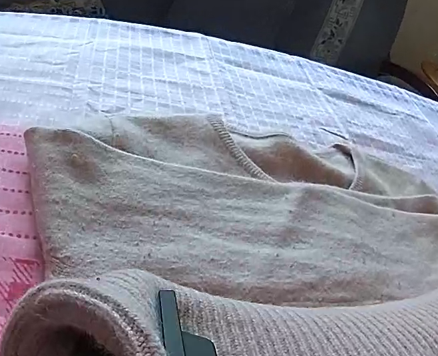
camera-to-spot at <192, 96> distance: 44.4cm.
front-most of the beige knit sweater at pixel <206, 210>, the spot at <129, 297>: The spot at <129, 297>.
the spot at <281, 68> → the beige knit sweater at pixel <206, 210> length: 36.3cm.
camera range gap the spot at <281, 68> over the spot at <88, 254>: 35.7cm.
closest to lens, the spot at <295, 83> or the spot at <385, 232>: The spot at <385, 232>.
